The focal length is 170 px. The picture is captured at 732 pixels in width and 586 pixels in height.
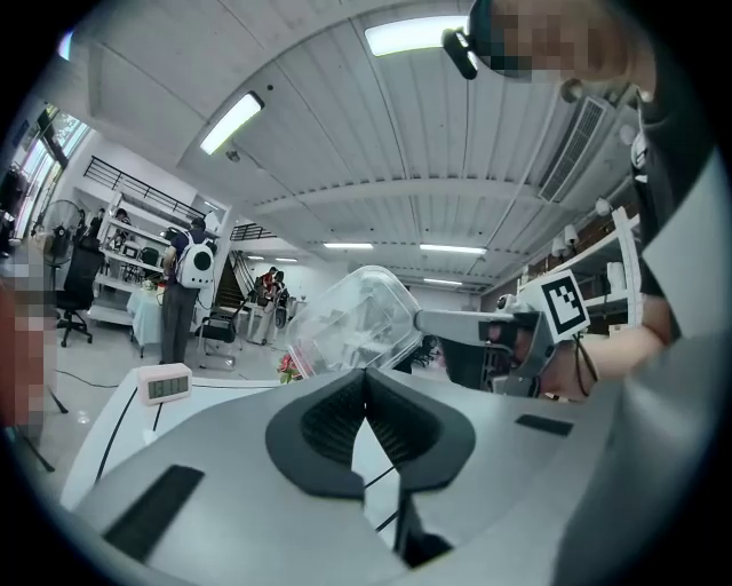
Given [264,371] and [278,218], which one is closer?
[264,371]

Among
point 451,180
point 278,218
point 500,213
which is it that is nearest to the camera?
point 451,180

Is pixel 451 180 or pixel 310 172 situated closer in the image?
pixel 451 180

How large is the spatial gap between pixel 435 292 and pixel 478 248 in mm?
2538

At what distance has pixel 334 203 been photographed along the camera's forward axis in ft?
9.532

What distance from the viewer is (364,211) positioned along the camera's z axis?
302.2 cm

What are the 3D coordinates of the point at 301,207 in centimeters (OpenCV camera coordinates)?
(-125.9, -161.0, 314.6)

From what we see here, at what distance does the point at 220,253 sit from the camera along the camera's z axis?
274.2 cm

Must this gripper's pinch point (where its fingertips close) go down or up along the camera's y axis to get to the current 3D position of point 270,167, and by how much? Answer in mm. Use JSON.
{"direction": "up", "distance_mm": 1905}

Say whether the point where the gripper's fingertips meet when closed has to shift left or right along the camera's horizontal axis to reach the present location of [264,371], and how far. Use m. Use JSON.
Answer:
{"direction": "left", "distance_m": 1.347}

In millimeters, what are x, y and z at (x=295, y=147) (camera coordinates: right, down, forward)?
(-876, -1801, 1744)

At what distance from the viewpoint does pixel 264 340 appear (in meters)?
3.142

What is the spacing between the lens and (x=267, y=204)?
10.365 feet

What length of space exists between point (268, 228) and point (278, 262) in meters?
1.345

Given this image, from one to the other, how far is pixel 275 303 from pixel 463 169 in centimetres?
390.9

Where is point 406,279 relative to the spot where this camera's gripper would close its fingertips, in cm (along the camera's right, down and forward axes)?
(127.0, -31.1, 502.6)

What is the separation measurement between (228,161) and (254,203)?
1.286 meters

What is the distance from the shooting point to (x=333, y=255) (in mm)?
4859

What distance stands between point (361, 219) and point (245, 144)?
2.352 meters

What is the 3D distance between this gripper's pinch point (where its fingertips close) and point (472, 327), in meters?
0.116

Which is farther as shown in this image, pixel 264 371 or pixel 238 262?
pixel 238 262

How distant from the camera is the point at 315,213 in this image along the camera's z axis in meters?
3.344

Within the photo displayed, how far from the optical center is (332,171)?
2148 mm

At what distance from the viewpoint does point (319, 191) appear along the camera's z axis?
2.591m

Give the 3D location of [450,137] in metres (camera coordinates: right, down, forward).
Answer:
(0.876, -1.543, 1.322)

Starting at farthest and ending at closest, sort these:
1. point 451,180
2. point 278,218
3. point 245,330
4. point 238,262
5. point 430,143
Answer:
point 238,262 → point 278,218 → point 245,330 → point 451,180 → point 430,143

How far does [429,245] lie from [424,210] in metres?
0.690
